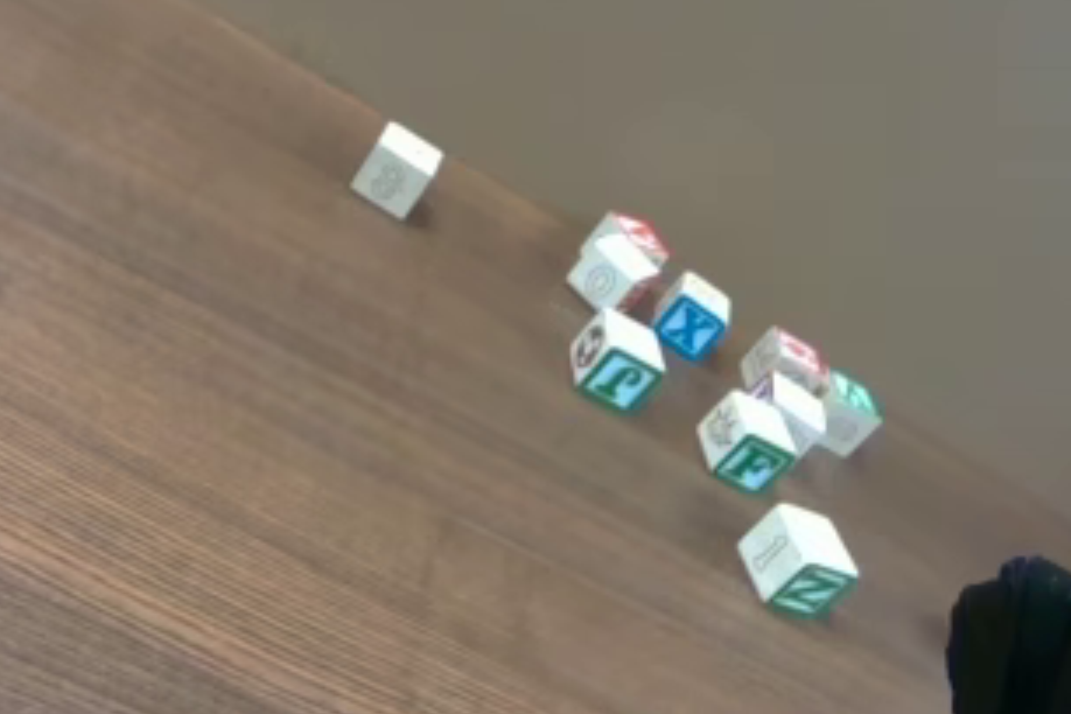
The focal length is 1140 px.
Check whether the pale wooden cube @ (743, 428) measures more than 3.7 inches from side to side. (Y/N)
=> N
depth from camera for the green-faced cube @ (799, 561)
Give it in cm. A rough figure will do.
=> 45 centimeters
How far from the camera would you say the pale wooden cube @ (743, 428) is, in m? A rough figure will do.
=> 0.51 meters
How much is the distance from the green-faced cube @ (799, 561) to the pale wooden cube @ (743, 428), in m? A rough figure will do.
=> 0.07 meters
